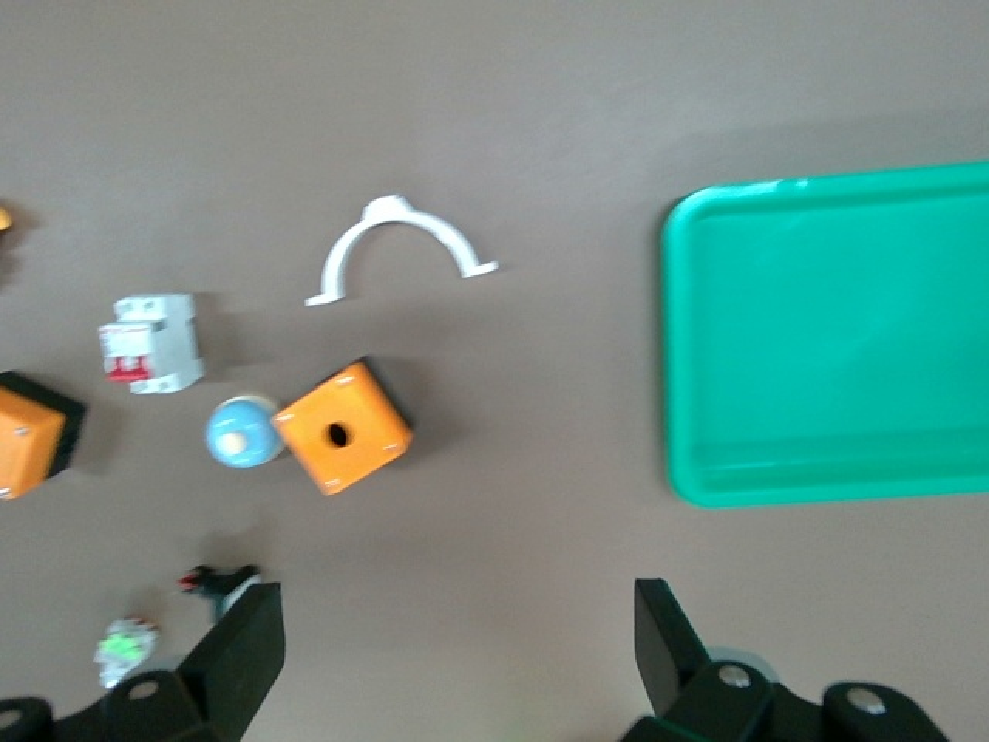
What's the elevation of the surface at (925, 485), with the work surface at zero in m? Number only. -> 0.025
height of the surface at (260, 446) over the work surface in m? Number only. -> 0.037
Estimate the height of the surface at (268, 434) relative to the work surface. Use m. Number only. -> 0.034
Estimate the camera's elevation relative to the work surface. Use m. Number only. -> 0.495
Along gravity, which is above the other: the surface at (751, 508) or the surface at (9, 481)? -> surface at (9, 481)
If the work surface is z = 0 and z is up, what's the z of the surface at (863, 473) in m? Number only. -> 0.015
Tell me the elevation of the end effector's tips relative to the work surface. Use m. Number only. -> 0.353
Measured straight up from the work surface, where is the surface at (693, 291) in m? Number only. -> 0.000
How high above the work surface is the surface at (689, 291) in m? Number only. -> 0.018
